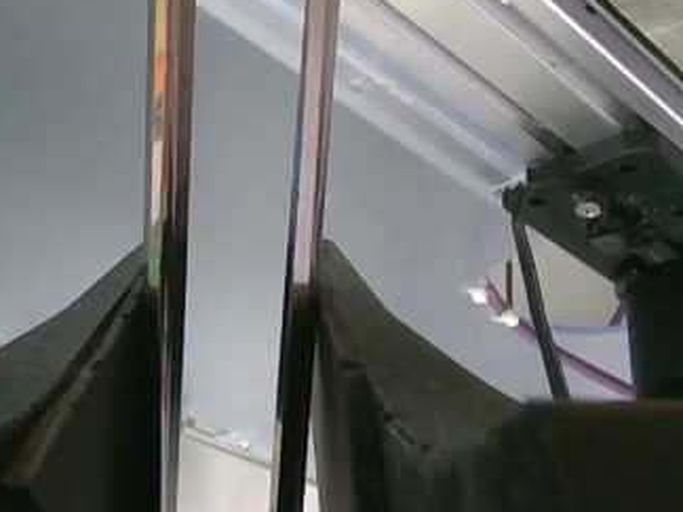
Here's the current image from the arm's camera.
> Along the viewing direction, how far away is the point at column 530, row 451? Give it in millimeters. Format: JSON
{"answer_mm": 35}
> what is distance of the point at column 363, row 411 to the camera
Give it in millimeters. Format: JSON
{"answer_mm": 80}
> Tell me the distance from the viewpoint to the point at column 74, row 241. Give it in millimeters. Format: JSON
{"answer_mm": 446}
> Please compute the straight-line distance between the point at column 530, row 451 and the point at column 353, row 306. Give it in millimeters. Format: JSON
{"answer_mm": 74}
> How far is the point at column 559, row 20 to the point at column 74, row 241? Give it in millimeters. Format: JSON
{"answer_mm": 288}
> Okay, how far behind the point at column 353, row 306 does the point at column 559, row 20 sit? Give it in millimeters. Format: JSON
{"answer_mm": 160}
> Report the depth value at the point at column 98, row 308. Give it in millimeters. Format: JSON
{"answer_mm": 106}
